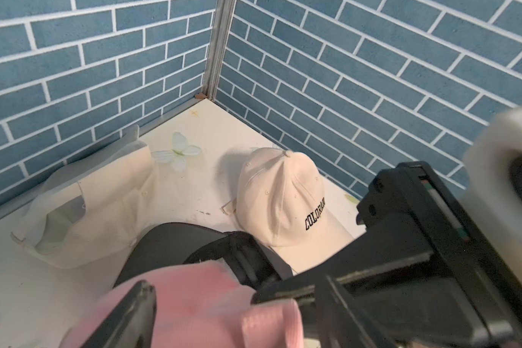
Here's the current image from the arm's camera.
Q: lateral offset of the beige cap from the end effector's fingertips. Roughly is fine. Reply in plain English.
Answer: Roughly 85 mm to the right for the beige cap.
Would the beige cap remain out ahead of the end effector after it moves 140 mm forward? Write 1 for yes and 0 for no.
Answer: 1
